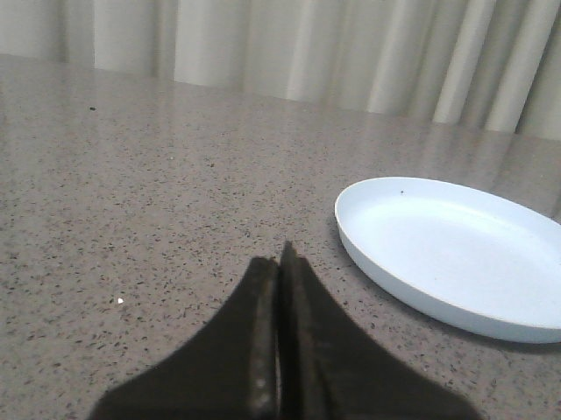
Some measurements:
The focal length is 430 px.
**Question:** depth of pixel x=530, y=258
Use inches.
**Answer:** 12.6 inches

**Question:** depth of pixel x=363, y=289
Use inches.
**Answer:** 10.1 inches

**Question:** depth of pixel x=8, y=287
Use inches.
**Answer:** 8.4 inches

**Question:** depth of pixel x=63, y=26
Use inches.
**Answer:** 26.5 inches

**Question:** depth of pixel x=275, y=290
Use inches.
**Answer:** 4.1 inches

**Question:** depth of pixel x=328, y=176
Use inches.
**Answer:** 16.2 inches

